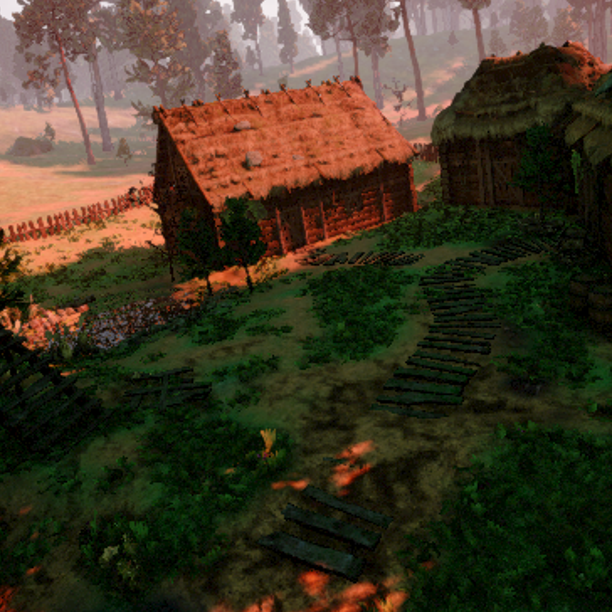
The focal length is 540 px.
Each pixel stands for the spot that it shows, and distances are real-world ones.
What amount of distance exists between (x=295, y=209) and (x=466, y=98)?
9529 mm

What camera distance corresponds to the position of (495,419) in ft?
31.6

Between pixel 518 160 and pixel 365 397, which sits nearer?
pixel 365 397

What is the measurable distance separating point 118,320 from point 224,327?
807 centimetres

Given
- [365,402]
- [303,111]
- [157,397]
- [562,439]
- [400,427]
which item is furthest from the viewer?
[303,111]

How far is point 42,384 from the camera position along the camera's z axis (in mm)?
10957

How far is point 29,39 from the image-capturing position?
213 ft

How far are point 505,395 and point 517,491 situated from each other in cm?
291

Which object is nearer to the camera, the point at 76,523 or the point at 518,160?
the point at 76,523

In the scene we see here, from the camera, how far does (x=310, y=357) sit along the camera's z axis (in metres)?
13.0

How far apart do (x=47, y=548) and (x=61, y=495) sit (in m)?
1.25

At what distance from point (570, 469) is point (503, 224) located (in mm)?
14994

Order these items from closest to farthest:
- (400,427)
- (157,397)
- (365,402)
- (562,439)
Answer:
(562,439) < (400,427) < (365,402) < (157,397)

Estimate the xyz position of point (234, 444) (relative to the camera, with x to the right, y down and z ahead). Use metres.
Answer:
(-1.28, 2.38, 9.79)

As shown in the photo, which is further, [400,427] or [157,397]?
[157,397]

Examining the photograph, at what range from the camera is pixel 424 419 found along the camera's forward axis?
32.4ft

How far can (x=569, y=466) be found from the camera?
8051 millimetres

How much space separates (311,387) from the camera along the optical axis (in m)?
11.8

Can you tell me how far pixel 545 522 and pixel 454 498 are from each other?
1.11m

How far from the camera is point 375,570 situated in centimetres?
706

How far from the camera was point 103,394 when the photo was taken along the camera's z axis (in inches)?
494

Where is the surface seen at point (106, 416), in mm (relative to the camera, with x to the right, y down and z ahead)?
(-4106, 2209, 11156)

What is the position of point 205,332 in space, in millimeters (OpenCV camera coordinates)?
(-3106, 735, 16634)
